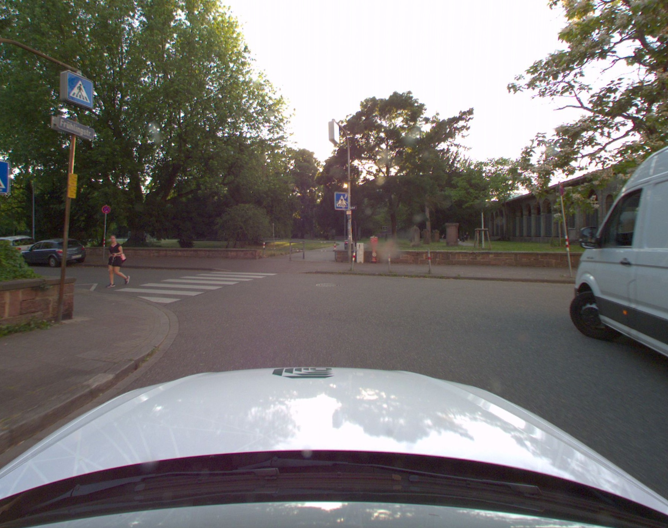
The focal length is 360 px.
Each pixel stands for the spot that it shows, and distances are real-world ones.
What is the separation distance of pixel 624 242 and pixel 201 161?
24503mm

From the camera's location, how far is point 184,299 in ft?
27.6

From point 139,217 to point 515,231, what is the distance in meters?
50.1

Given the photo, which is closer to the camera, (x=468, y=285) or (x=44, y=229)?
(x=468, y=285)

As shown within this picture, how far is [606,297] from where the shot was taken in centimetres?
521

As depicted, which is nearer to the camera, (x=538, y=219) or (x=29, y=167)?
(x=29, y=167)

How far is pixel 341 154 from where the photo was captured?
33957 mm

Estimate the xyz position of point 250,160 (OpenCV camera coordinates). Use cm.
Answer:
(-519, -622, 2111)

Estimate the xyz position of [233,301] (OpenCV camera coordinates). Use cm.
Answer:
(-234, 84, 818)

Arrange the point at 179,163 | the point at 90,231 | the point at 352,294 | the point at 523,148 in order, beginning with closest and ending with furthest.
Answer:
the point at 352,294, the point at 523,148, the point at 179,163, the point at 90,231

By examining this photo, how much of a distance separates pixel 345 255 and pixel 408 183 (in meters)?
17.0

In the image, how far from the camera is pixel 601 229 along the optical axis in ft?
18.3

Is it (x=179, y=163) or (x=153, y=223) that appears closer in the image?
(x=153, y=223)

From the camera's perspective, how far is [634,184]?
472 cm

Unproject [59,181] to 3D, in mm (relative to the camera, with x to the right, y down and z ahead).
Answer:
(-20039, -5846, 23993)

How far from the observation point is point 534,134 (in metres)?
15.2

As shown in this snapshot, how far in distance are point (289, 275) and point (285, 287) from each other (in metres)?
3.31

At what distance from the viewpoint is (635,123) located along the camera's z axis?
13844 millimetres

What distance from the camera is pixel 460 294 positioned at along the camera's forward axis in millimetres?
9079

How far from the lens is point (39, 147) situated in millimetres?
19315

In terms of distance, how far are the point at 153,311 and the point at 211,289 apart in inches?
116

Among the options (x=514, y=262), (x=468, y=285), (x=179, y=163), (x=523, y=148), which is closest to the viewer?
(x=468, y=285)

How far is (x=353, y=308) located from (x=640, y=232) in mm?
4296
